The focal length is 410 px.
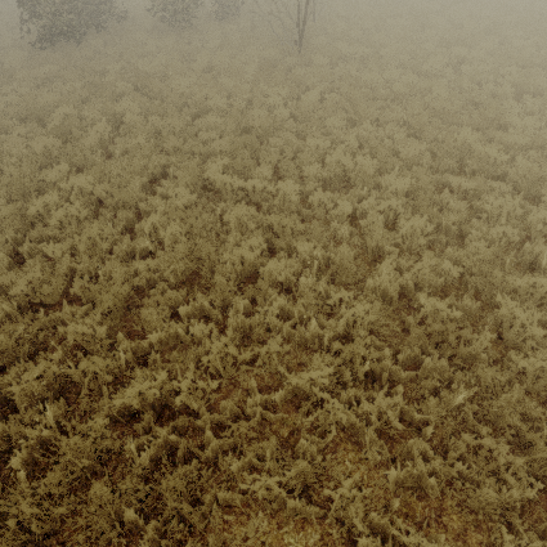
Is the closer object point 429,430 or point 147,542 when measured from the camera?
point 147,542

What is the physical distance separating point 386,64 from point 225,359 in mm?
12213

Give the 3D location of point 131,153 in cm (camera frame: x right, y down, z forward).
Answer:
(-327, -279, 912)

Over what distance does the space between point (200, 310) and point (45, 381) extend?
82.2 inches

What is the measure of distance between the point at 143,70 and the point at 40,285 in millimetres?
9662

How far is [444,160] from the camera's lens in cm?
849

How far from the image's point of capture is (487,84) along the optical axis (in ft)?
36.6

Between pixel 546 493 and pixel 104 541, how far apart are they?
427cm

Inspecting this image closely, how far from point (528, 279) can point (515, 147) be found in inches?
183

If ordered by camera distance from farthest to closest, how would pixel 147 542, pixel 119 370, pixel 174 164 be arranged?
pixel 174 164, pixel 119 370, pixel 147 542

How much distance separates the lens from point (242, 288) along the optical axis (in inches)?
257

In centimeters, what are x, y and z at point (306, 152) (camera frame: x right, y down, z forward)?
(74, -272, 887)

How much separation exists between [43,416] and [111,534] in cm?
144

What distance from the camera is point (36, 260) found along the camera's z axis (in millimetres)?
6923

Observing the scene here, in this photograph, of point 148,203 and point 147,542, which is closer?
point 147,542

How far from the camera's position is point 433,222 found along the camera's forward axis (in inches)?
266

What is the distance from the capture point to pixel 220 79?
12674 millimetres

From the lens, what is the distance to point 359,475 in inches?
180

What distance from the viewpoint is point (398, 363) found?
216 inches

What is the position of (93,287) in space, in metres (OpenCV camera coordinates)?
(-2.73, 0.18, 6.23)

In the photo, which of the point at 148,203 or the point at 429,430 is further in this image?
the point at 148,203

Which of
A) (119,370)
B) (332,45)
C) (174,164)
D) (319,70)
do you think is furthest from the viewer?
(332,45)

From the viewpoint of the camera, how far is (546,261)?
6169mm
